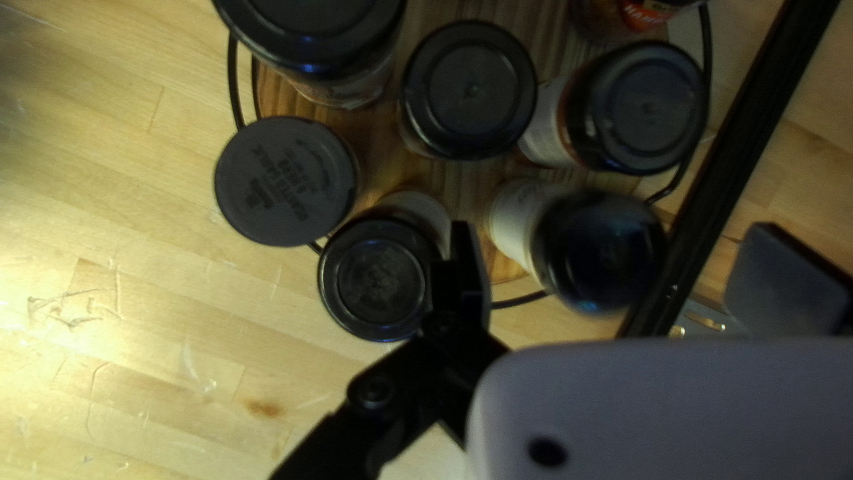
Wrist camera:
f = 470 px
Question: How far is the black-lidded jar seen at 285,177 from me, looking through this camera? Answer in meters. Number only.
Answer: 0.142

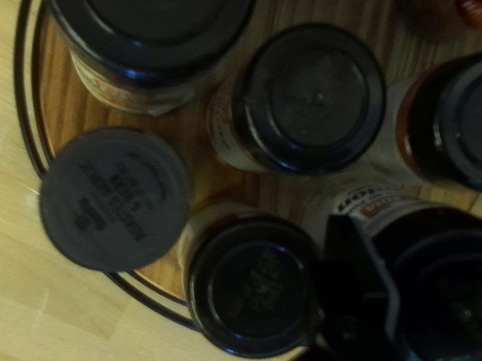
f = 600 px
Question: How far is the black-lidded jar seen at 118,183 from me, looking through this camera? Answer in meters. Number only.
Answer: 0.163

